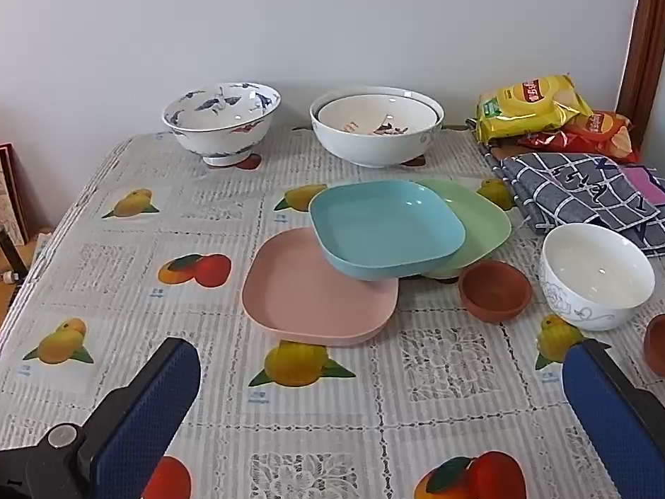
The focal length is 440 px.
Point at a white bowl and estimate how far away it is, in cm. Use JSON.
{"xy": [596, 277], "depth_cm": 42.0}
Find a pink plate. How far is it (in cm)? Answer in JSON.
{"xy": [297, 296], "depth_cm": 40.6}
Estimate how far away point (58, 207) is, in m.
0.75
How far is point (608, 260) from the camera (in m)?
0.42
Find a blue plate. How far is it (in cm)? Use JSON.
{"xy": [383, 228], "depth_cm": 44.9}
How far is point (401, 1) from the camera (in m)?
0.65
